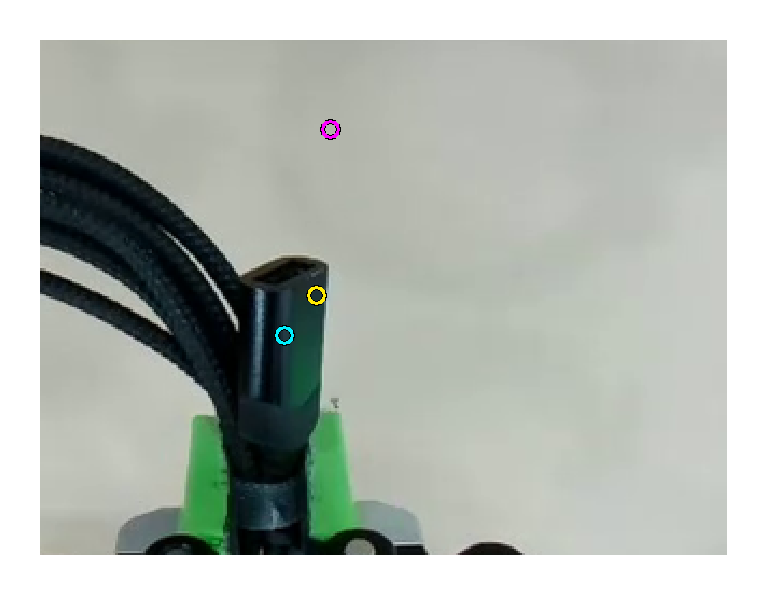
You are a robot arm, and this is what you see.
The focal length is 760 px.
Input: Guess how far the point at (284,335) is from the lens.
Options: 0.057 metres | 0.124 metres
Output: 0.124 metres
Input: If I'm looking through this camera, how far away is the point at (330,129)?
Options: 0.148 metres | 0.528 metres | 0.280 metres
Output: 0.280 metres
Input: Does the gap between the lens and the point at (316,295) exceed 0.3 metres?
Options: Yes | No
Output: No
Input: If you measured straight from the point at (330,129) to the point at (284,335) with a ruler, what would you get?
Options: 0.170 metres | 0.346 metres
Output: 0.170 metres
